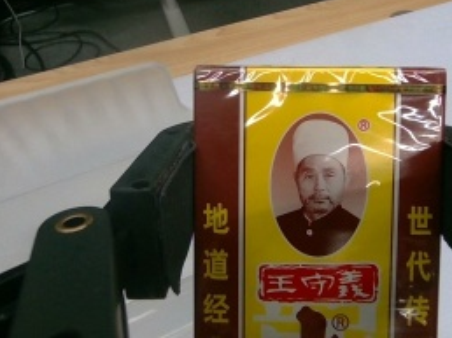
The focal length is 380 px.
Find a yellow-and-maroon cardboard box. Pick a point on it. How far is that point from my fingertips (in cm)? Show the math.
Where the fingertips would meet: pixel (309, 153), depth ≈ 11.4 cm
Yellow-and-maroon cardboard box: pixel (319, 137), depth ≈ 8.6 cm
Forward = object depth - fingertip depth = 8.6 - 11.4 = -2.8 cm
Right of the fingertips ≈ 0.0 cm
Down from the fingertips ≈ -0.5 cm
Distance = sqrt(forward^2 + right^2 + down^2) = sqrt((-2.8)^2 + 0.0^2 + (-0.5)^2) = 2.8 cm
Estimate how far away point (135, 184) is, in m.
0.069
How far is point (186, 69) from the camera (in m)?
0.387
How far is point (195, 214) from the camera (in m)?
0.087
